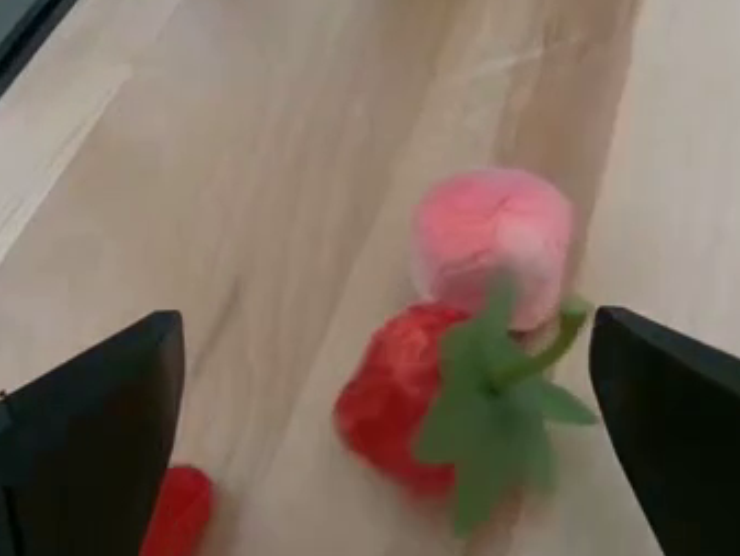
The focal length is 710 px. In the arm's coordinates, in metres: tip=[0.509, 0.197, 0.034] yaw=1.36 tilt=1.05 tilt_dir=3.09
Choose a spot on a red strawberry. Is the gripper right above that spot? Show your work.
Red strawberry: at (435, 398)
Going straight down, the gripper lands at: (395, 362)
Offset right in the image ≈ 0.007 m
Offset up in the image ≈ -0.007 m
Image right, in the arm's axes = (cos(yaw), sin(yaw)) = (cos(1.36), sin(1.36)) = (0.209, 0.978)
Image up, in the arm's axes = (-sin(yaw), cos(yaw)) = (-0.978, 0.209)
Move = offset right · image right + offset up · image up = 0.007 · (0.209, 0.978) + (-0.007) · (-0.978, 0.209) = (0.008, 0.005) m
Goal = tip + move = (0.509, 0.197) + (0.008, 0.005) = (0.517, 0.202) m
Length of the move = √(0.008² + 0.005²) = 0.009 m
Lined up (within 0.02 m)? 0.009 < 0.02, so yes
